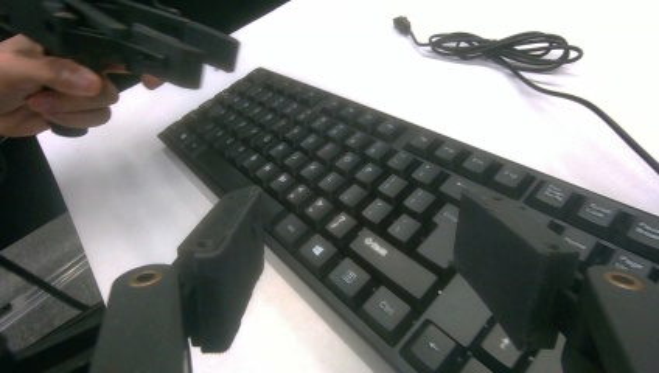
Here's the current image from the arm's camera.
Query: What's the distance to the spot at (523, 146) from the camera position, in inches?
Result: It's 8.7 in away.
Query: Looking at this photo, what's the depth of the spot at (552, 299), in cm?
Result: Approximately 6.8 cm.
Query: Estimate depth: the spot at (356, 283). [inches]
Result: I'd say 6.4 in.
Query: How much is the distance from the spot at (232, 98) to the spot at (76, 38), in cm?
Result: approx 14.8 cm
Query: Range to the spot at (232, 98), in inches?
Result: Approximately 12.7 in.
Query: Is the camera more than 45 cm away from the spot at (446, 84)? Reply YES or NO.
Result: NO.
